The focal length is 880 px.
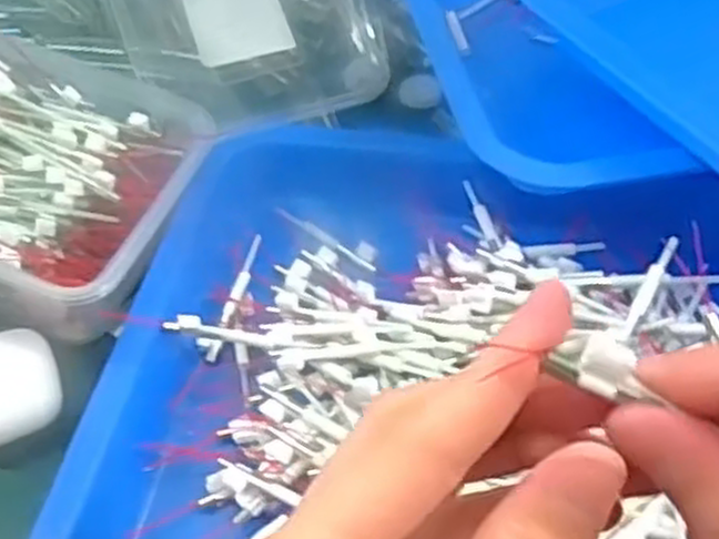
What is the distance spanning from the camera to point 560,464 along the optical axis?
160mm

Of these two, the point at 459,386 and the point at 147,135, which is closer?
the point at 459,386

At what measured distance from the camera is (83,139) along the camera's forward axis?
38.0 centimetres

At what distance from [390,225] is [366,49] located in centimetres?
13.3

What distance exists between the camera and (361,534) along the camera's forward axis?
16.1 centimetres

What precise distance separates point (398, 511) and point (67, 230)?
26.1cm

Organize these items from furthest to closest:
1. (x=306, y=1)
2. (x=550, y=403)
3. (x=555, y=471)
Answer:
1. (x=306, y=1)
2. (x=550, y=403)
3. (x=555, y=471)

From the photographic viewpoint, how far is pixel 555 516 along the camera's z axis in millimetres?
160

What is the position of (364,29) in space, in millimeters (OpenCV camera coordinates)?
(3, -135, 498)

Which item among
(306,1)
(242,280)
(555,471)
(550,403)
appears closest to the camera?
(555,471)

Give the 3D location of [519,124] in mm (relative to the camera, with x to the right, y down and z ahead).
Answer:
(71, -64, 397)

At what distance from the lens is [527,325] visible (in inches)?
6.79

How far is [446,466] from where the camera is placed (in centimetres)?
16.4

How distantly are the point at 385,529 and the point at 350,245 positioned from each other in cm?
24.9

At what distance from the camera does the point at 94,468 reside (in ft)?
0.995

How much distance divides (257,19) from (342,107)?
0.068 metres

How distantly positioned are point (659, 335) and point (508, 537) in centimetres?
17.5

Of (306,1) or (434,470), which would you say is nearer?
(434,470)

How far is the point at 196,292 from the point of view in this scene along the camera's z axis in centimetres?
37.7

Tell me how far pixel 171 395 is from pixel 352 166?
0.142m

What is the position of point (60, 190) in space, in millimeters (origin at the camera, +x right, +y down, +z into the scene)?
(-129, -34, 370)

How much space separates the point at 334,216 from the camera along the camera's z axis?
1.350ft
